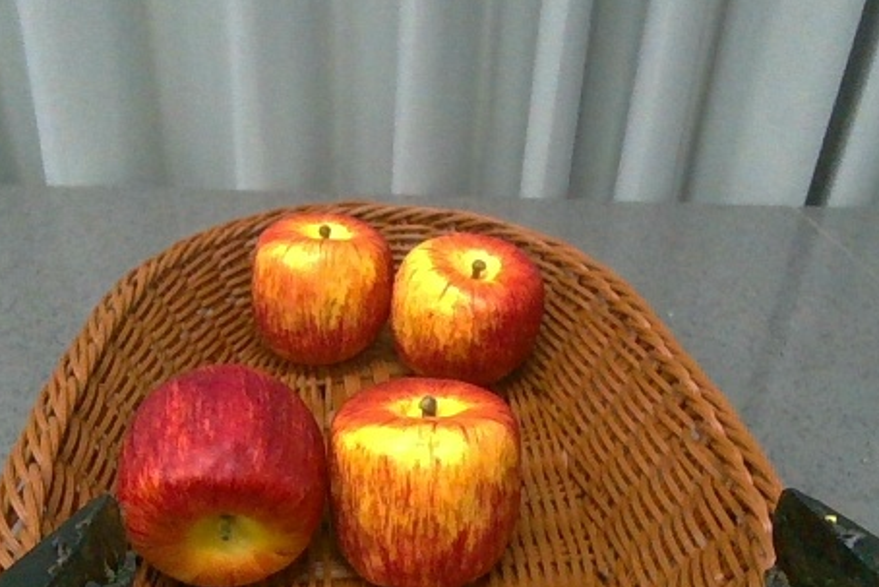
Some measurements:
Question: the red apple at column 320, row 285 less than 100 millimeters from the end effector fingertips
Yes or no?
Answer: no

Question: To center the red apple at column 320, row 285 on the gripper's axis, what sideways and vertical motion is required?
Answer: left: 29 millimeters; down: 87 millimeters

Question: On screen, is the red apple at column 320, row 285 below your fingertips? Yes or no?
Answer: no

